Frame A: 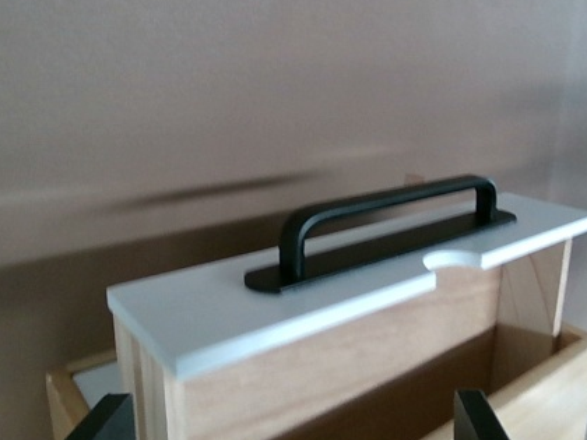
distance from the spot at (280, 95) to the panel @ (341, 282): 20.6 cm.
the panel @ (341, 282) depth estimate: 27.2 cm.
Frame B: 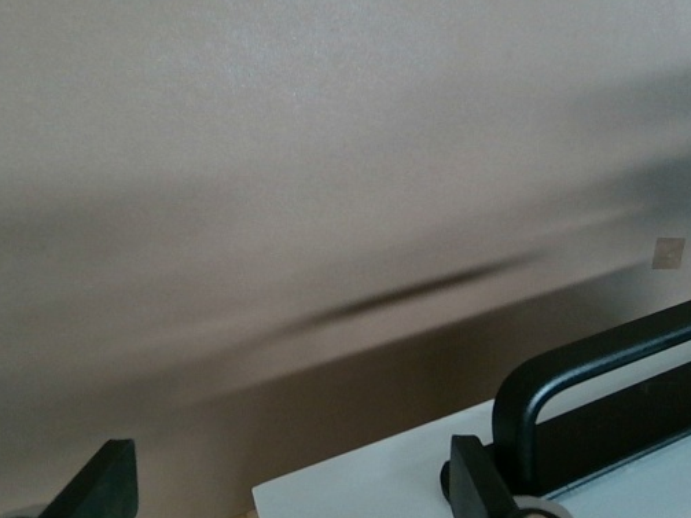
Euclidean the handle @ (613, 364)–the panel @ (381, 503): 9.0 cm.
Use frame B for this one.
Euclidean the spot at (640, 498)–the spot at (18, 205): 27.3 cm.
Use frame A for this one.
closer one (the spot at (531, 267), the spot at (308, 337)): The spot at (308, 337).
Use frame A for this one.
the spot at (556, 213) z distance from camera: 37.1 cm.
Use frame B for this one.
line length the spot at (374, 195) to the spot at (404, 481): 15.9 cm.
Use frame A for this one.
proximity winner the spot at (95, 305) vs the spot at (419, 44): The spot at (95, 305).
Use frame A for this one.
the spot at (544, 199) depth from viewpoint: 72.8 cm.
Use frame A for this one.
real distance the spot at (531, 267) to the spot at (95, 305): 32.7 cm.
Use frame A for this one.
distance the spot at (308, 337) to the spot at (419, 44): 31.1 cm.
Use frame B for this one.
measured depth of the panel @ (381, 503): 18.7 cm.
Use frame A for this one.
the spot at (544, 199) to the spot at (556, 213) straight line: 39.3 cm.
